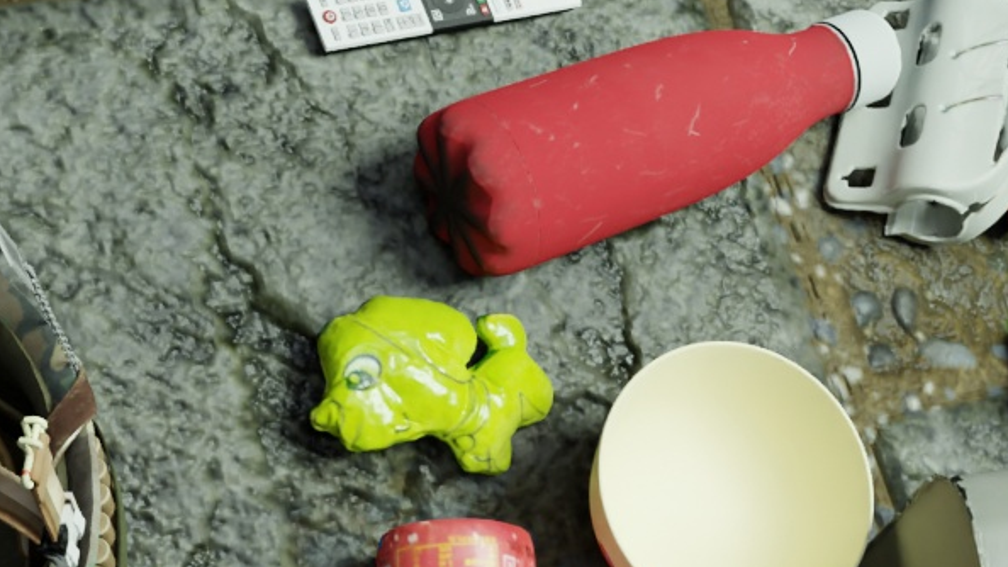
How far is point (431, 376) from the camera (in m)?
0.618
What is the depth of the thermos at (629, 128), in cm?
69.1
